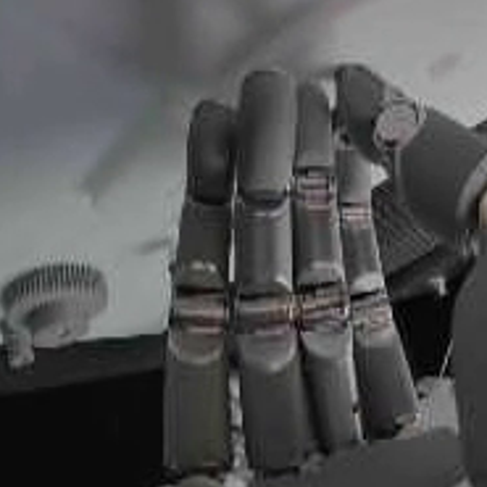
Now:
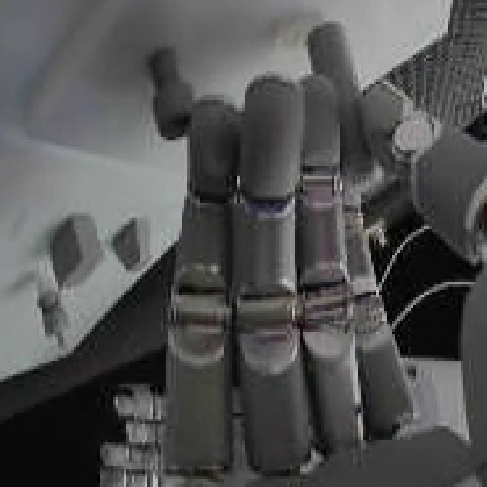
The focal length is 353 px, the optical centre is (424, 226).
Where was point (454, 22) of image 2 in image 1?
out of view
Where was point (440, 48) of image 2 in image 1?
out of view
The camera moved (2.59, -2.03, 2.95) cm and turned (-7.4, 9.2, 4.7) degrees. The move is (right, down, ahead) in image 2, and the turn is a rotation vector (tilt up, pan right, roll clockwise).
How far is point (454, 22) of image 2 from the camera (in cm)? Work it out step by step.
Same point in image 1: out of view, so can't triangulate
Depth by eye ≈ 22.7 cm
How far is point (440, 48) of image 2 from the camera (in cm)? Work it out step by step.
Same point in image 1: out of view, so can't triangulate
Depth by eye ≈ 25.4 cm
